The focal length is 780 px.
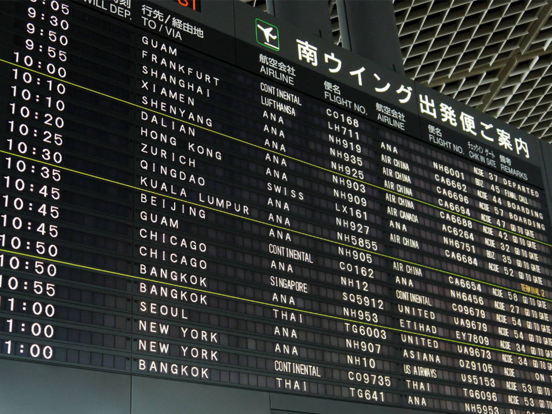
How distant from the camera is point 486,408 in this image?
25.8ft

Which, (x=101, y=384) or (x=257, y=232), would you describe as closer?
(x=101, y=384)

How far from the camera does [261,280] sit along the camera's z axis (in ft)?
21.3

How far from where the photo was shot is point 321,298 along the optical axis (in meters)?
6.89

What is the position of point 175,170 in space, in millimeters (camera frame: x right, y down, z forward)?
(-822, -297, 6338)

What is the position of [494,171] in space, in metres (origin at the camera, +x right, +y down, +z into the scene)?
(2.71, -0.45, 9.60)

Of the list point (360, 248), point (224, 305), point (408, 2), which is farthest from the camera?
point (408, 2)

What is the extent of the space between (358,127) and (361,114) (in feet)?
0.69

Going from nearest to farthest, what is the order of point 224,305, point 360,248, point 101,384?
point 101,384 < point 224,305 < point 360,248

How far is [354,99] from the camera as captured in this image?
27.5ft

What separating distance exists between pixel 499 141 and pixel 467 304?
106 inches

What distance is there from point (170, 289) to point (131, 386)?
2.70ft

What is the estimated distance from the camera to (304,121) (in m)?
7.74

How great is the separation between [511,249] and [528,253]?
360 mm

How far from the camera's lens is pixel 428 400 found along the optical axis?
737cm

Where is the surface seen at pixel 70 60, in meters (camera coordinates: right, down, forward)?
(-1.62, -1.16, 6.14)

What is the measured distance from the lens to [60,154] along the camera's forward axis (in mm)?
5714

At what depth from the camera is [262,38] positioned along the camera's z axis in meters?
7.78

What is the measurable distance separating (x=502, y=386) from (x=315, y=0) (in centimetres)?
481

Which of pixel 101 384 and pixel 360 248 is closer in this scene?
pixel 101 384

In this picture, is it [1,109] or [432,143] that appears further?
[432,143]

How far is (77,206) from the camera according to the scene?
563cm

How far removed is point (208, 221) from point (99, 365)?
1.57 metres
